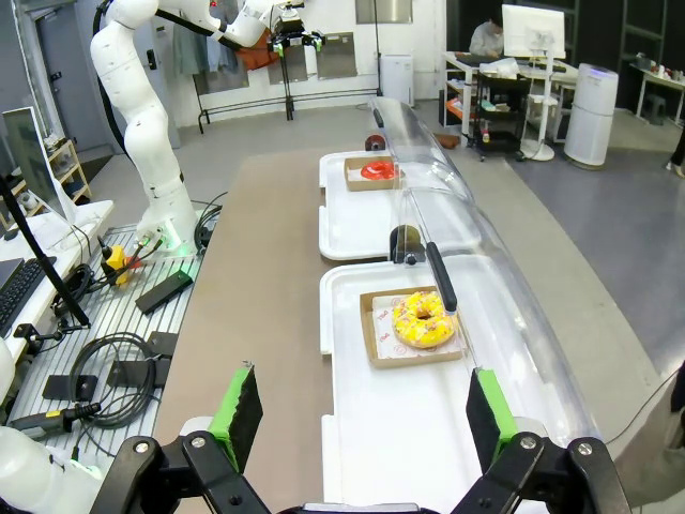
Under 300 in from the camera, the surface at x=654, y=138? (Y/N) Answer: Y.
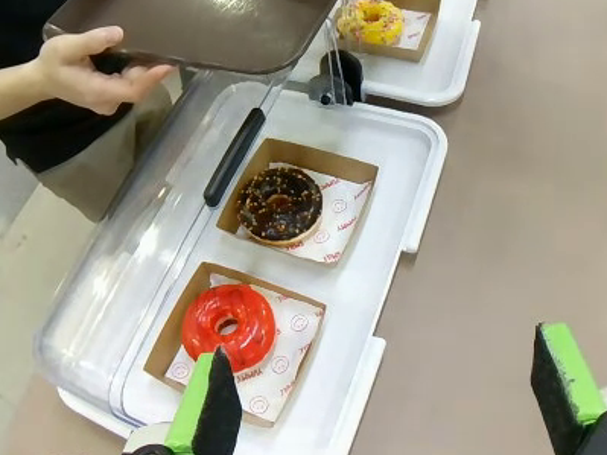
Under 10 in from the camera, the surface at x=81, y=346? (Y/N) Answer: N.
